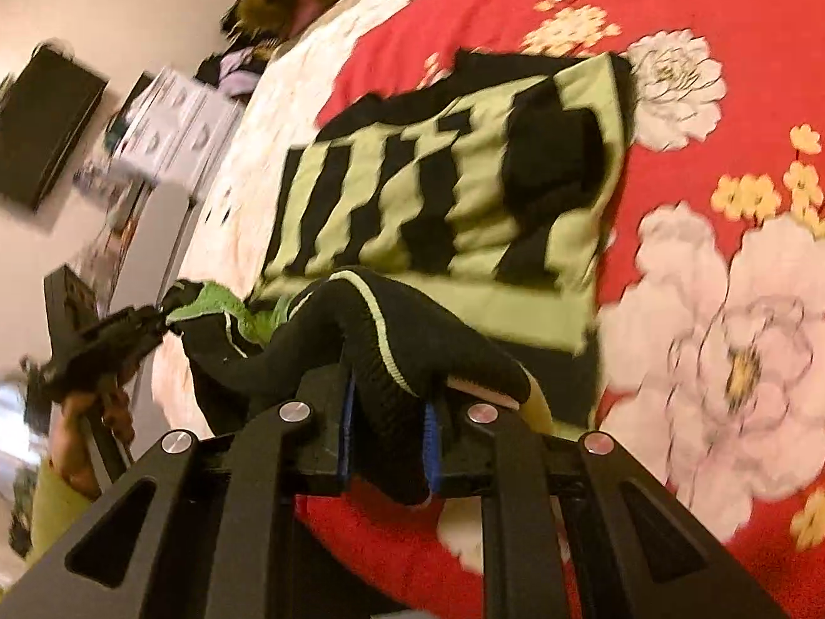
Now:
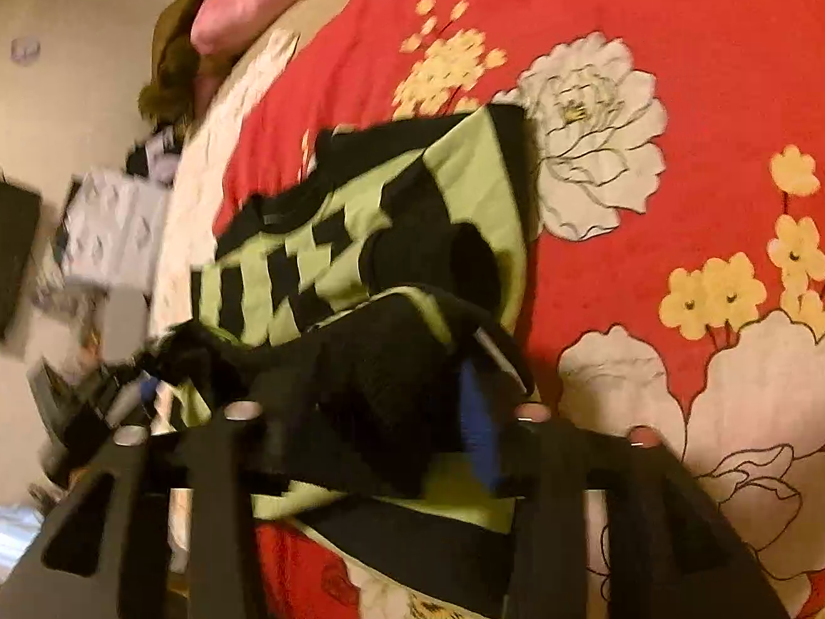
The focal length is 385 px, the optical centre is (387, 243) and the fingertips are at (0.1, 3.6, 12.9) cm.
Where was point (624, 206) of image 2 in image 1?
[692, 135]
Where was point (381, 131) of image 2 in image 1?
[516, 58]
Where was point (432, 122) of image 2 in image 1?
[557, 61]
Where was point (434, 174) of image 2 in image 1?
[560, 90]
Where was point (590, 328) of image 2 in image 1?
[663, 203]
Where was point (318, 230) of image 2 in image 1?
[443, 121]
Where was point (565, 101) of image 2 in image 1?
[660, 67]
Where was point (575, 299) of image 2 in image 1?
[654, 184]
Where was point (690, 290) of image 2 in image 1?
[732, 189]
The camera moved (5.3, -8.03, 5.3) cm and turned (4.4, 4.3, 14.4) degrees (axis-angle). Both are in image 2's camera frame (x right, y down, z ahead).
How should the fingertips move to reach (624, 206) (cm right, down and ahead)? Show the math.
In image 1: (692, 135)
Lens distortion: too large to triangulate
Depth by eye ≈ 14.1 cm
Right of the camera ≈ 10.1 cm
Down from the camera ≈ -1.6 cm
From the fingertips = (right, down, depth) - fingertips = (10.1, -1.6, 14.1) - (0.1, 3.6, 12.9) = (10.0, -5.2, 1.2) cm
If I closed now, would that point be between the fingertips? no
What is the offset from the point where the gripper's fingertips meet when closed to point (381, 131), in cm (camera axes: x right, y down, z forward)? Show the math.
In image 1: (516, 58)
Lens distortion: too large to triangulate
Depth by eye ≈ 26.0 cm
Right of the camera ≈ -0.4 cm
Down from the camera ≈ -7.8 cm
From the fingertips = (right, down, depth) - fingertips = (-0.4, -7.8, 26.0) - (0.1, 3.6, 12.9) = (-0.5, -11.4, 13.1) cm
If I closed now, would that point be between the fingertips? no
